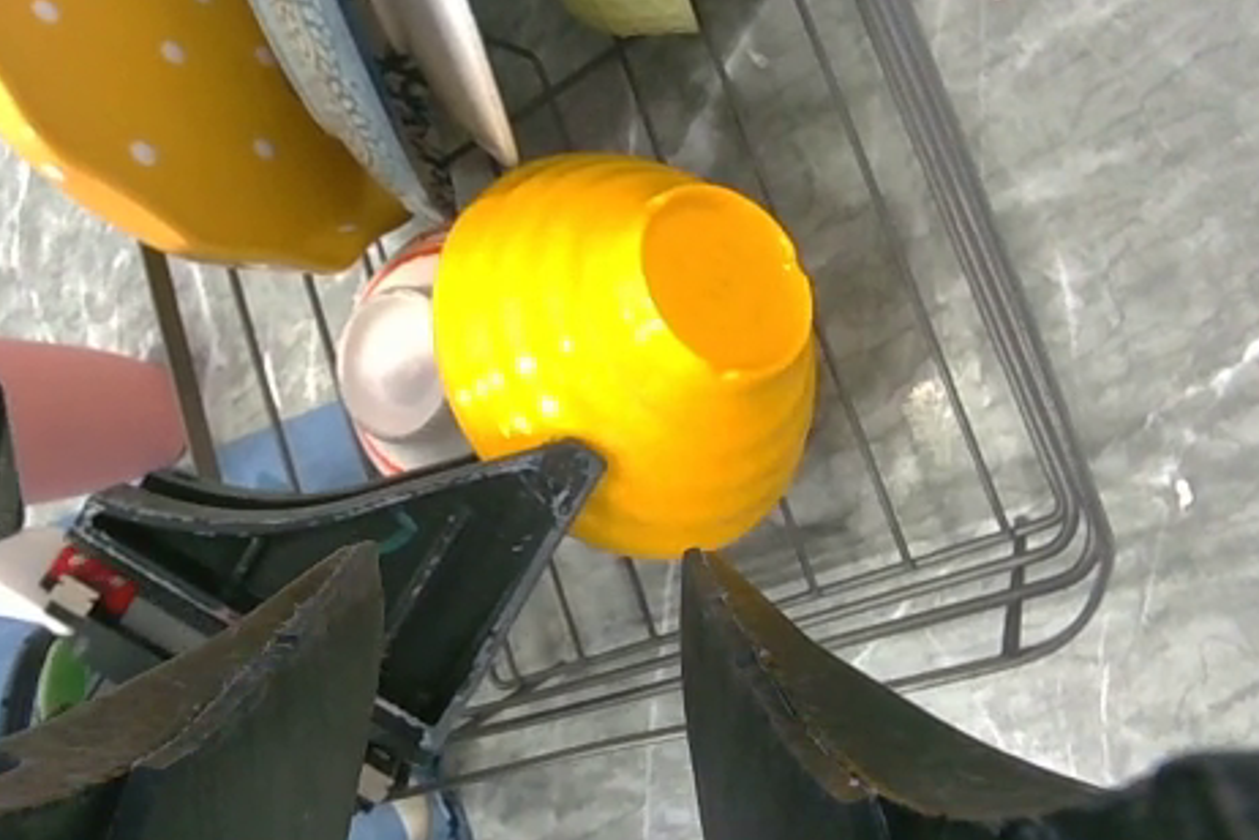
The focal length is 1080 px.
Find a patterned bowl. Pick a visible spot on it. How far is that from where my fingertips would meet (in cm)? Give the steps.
Where the fingertips would meet: at (525, 577), depth ≈ 14.9 cm
Patterned bowl: at (625, 306), depth ≈ 25.9 cm
Forward = object depth - fingertip depth = 25.9 - 14.9 = 11.0 cm
Right of the fingertips ≈ 2.0 cm
Down from the fingertips ≈ -5.1 cm
Distance = √(forward² + right² + down²) = √(11.0² + 2.0² + (-5.1)²) = 12.3 cm
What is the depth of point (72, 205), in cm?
57.2
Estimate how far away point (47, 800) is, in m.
0.06
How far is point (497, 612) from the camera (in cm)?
26.6
